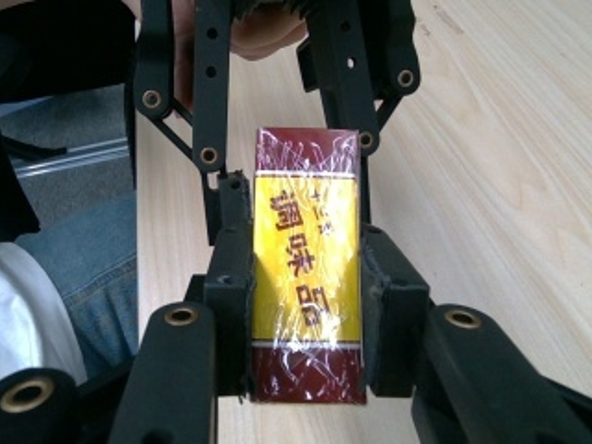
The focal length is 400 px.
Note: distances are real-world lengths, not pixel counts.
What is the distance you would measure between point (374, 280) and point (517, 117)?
0.893 feet

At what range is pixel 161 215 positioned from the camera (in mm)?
262

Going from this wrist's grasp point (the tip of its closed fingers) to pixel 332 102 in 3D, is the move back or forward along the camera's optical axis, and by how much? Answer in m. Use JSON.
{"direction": "forward", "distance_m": 0.027}

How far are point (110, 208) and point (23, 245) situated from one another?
0.300 feet

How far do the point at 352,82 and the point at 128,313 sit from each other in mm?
279

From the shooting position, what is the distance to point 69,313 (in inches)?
12.47

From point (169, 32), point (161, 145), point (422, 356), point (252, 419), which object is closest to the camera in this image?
point (422, 356)

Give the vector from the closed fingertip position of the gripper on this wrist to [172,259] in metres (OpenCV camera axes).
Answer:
(-0.074, 0.017, 0.129)

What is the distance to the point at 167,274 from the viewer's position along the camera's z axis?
0.777ft

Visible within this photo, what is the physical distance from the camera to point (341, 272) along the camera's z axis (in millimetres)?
90

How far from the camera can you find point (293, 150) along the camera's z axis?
9.4 cm

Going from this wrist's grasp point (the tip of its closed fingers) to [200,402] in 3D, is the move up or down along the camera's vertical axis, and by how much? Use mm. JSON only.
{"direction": "down", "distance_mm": 17}

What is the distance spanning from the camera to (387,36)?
13.0 cm

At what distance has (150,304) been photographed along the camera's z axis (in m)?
0.226

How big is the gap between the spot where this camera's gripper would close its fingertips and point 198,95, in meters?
0.054

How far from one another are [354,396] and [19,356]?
0.262 m

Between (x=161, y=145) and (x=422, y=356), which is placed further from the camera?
(x=161, y=145)

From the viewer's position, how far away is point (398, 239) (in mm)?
246

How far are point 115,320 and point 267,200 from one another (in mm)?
285

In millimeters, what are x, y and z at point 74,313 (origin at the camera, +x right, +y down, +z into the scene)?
(-184, 76, 318)

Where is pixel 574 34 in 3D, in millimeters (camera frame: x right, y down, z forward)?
(226, -153, 349)

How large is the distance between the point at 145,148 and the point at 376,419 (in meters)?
0.237

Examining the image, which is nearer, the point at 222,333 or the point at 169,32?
the point at 222,333

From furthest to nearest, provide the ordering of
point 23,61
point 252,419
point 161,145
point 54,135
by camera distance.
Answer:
point 54,135
point 23,61
point 161,145
point 252,419

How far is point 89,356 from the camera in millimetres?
309

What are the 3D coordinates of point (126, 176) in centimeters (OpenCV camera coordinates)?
(-49.0, -13.1, 112.2)

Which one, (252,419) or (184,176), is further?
(184,176)
